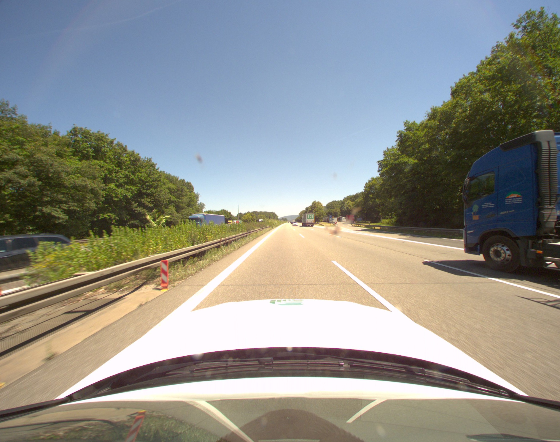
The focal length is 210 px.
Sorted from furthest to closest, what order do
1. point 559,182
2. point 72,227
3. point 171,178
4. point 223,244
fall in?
point 171,178 > point 72,227 > point 223,244 > point 559,182

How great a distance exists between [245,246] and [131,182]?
49.5 m

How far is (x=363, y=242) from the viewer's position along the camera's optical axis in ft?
49.1

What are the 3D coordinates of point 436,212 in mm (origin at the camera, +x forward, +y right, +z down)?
(30975, 22537, -1086)

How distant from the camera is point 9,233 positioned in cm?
2481

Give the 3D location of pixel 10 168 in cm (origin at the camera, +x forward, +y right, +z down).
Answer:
(2472, -3231, -602)

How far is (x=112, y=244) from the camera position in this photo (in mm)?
5757

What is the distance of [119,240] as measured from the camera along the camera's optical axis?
575 centimetres

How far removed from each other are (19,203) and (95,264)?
32456 mm

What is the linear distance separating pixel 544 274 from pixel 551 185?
2.10m

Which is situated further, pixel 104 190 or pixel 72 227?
pixel 104 190

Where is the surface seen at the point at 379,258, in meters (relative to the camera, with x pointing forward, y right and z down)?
(8.40, 3.85, 1.54)

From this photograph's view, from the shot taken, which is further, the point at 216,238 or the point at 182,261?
the point at 216,238

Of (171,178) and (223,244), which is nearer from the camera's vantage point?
(223,244)

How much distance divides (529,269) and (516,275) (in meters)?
0.30

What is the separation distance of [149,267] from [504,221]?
31.6ft

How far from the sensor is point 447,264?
7173 millimetres

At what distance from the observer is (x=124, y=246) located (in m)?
5.34

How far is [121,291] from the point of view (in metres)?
4.90

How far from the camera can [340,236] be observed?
2058cm

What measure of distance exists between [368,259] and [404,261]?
1.24m

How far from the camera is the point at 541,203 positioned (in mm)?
5069

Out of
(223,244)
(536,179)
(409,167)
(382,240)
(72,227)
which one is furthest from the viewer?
(72,227)
